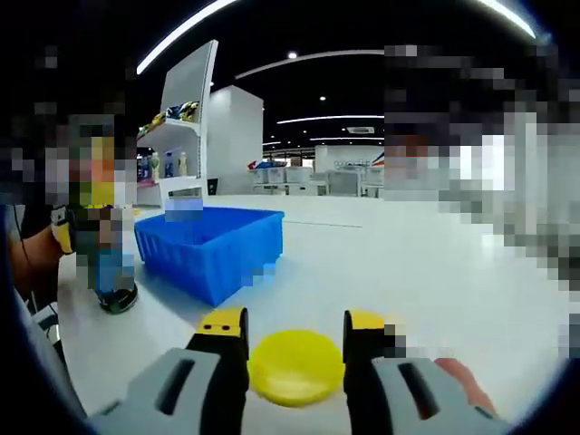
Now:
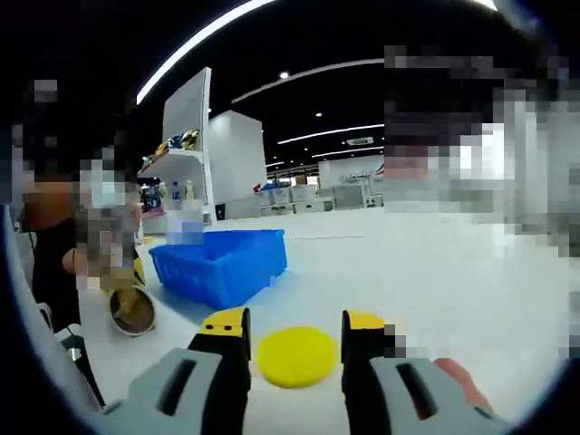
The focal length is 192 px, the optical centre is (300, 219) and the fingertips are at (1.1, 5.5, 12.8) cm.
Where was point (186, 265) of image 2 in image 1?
[171, 245]
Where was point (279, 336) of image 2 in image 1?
[279, 340]
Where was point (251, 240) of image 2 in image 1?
[247, 222]
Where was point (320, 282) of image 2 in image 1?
[320, 274]
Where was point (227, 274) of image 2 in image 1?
[217, 259]
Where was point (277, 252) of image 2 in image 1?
[274, 236]
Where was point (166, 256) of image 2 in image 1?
[149, 231]
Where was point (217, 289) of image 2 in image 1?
[205, 274]
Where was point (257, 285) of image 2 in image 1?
[250, 272]
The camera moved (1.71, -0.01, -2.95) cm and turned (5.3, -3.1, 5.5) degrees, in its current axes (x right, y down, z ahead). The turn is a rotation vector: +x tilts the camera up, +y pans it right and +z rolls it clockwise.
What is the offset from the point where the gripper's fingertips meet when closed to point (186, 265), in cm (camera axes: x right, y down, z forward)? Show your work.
Match in image 1: (171, 245)
Lens distortion: too large to triangulate
Depth by eye ≈ 21.5 cm
Right of the camera ≈ -15.1 cm
Down from the camera ≈ 6.0 cm
From the fingertips = (right, down, depth) - fingertips = (-15.1, 6.0, 21.5) - (1.1, 5.5, 12.8) = (-16.2, 0.5, 8.7) cm
Between the fingers? no
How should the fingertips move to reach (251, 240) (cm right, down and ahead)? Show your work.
Match in image 1: (247, 222)
Lens distortion: small
With the camera's turn undone = (247, 222) rotated by (-5.3, 3.1, -5.5) degrees = (259, 244)
Disparity in x = 259 - 251 = 8 px, too small to triangulate
Depth by eye ≈ 36.0 cm
Right of the camera ≈ -9.5 cm
Down from the camera ≈ 4.1 cm
From the fingertips = (right, down, depth) - fingertips = (-9.5, 4.1, 36.0) - (1.1, 5.5, 12.8) = (-10.6, -1.4, 23.2) cm
Between the fingers? no
